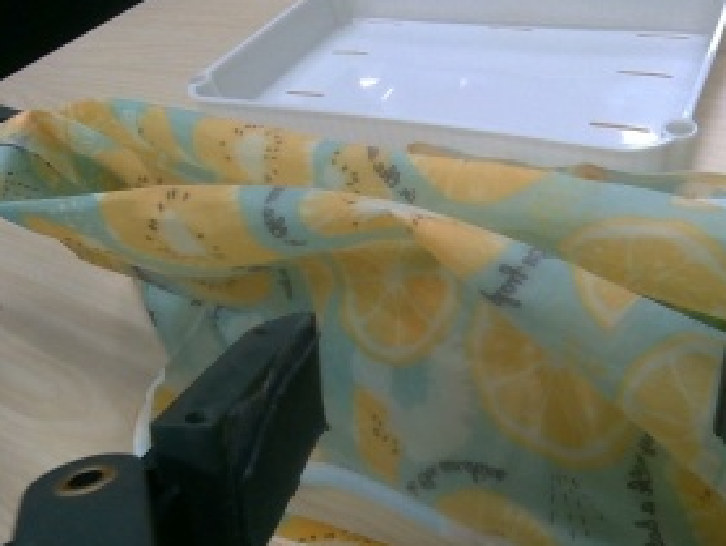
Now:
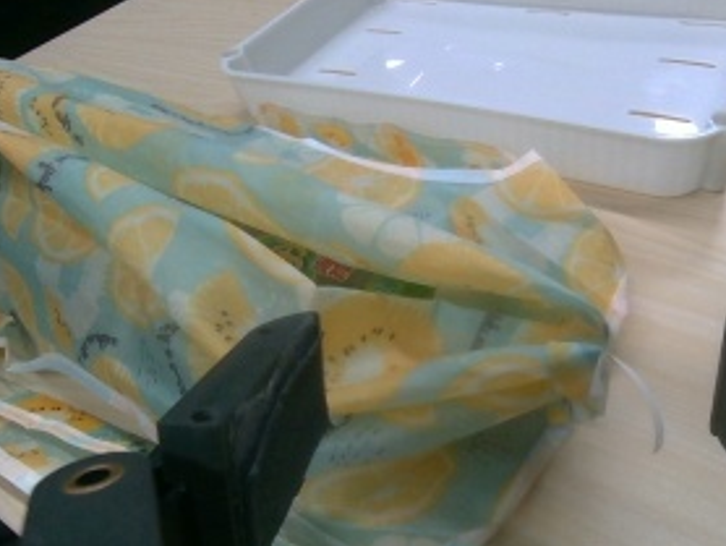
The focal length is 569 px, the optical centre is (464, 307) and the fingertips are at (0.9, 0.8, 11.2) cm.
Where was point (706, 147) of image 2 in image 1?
[662, 155]
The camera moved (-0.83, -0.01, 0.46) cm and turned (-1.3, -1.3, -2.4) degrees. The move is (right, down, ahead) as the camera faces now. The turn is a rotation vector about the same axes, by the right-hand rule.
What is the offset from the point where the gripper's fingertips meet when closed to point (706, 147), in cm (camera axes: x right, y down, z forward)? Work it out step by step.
In image 1: (662, 155)
Lens distortion: small
With the camera's turn undone = (662, 155) rotated by (1.3, 1.3, 2.4) degrees = (684, 149)
Shift in x = 684 - 706 = -22 px
Pixels from centre = 684 - 464 = 220 px
Depth = (focal length * move right - pixels from centre * move ahead) / shift = (569 * (-0.83) - 220 * 0.46) / (-22) = (-472.27 - 101.2) / (-22) = -573.47 / (-22) = 26.1 cm
Right of the camera = (x - centre x) * depth / focal length = (706 - 464) * 26.1 / 569 = 11.1 cm
Down from the camera = (y - centre y) * depth / focal length = (147 - 307) * 26.1 / 569 = -7.3 cm
From the fingertips = (right, down, depth) - fingertips = (11.1, -7.3, 26.1) - (0.9, 0.8, 11.2) = (10.2, -8.1, 14.9) cm
Between the fingers? no
